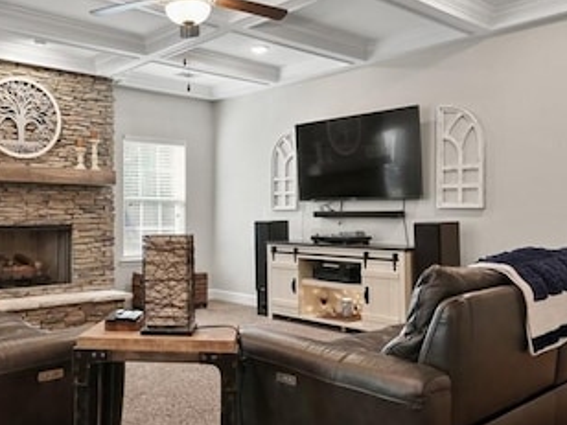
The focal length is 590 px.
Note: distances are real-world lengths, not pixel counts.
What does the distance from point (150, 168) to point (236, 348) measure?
5204mm

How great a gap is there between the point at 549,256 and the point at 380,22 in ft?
9.61

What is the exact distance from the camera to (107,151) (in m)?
6.20

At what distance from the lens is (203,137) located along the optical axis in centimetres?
743

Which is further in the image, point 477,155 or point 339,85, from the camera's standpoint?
point 339,85

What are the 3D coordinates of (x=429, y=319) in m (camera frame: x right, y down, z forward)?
(0.51, 0.38, 2.16)

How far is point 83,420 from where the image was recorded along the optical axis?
202 cm

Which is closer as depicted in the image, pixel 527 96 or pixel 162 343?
pixel 162 343

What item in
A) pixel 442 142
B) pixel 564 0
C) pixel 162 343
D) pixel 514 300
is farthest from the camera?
pixel 442 142

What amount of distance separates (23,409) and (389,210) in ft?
13.3

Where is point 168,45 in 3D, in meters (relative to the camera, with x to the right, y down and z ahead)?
(-1.03, -1.49, 5.09)

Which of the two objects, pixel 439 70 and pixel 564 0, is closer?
pixel 564 0

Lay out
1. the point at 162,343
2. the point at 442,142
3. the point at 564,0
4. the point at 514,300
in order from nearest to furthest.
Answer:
the point at 162,343 < the point at 514,300 < the point at 564,0 < the point at 442,142

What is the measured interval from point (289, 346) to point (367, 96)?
13.1ft

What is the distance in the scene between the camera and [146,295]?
216 centimetres

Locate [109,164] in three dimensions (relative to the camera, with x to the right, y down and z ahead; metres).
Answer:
(-1.91, -0.52, 6.20)

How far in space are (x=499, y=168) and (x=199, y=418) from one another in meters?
3.23

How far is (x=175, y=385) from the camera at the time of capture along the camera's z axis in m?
3.66

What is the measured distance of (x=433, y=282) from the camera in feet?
7.31

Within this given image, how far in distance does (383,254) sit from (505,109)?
1.53m

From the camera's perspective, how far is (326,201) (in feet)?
20.2

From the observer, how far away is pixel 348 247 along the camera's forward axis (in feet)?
18.0

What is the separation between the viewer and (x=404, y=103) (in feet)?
18.4
